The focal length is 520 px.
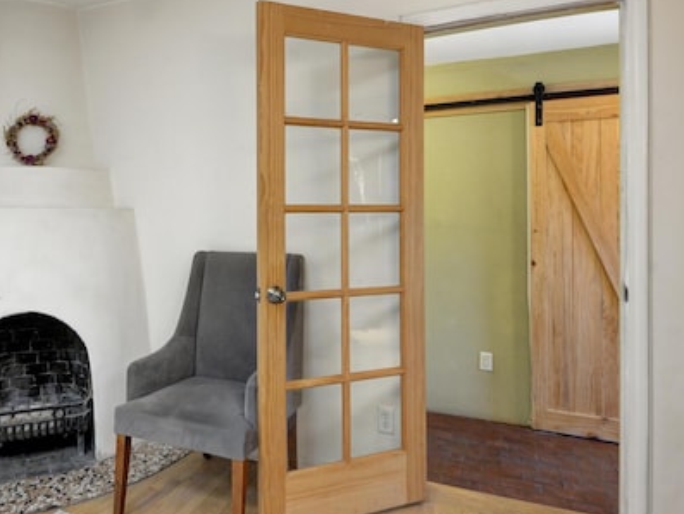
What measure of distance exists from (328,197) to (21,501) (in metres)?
1.85

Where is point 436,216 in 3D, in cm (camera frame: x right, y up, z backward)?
(64, 29, -373)

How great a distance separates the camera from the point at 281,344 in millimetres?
1969

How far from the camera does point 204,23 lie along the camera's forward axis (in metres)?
2.53

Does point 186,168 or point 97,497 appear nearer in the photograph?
point 97,497

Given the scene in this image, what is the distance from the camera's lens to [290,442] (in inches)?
90.2

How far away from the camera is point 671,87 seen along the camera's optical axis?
2.00m

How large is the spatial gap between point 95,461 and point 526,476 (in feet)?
7.17

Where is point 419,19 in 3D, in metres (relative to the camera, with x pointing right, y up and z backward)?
(0.32, 1.02, -2.21)

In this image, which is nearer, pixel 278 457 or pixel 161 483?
pixel 278 457

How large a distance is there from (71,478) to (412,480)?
1543 mm

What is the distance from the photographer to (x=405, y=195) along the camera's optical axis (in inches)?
85.4

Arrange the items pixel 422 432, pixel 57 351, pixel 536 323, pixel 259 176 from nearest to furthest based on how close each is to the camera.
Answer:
pixel 259 176, pixel 422 432, pixel 57 351, pixel 536 323

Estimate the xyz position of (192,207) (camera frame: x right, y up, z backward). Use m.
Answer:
(-0.79, 0.26, -2.62)

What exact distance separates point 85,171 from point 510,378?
2946 millimetres

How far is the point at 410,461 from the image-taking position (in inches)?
89.5

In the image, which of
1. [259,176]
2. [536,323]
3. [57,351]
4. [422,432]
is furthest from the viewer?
[536,323]

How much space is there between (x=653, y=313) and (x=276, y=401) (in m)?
1.42

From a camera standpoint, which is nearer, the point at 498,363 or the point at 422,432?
the point at 422,432

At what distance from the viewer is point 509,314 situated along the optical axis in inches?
143

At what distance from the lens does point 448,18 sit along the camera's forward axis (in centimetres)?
217

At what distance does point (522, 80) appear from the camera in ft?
11.4

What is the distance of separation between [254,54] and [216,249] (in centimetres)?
100
